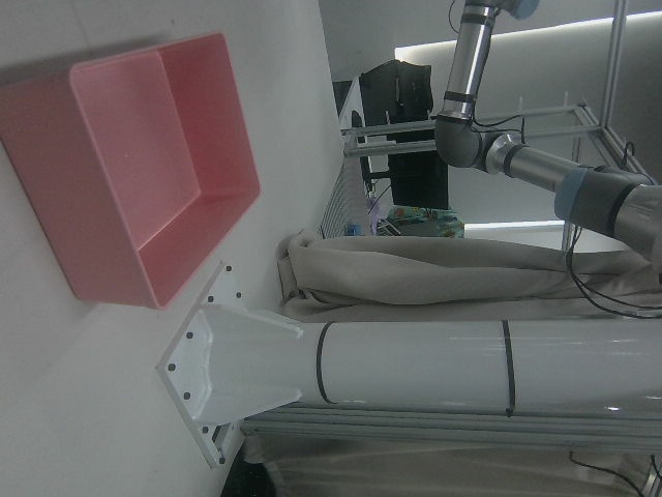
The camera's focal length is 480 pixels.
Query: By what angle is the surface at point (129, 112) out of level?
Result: Approximately 1°.
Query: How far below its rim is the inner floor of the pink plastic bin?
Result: Approximately 10 centimetres.
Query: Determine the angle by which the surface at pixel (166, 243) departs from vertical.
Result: Approximately 2°.
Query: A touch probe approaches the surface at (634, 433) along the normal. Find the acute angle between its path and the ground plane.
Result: Approximately 1°.
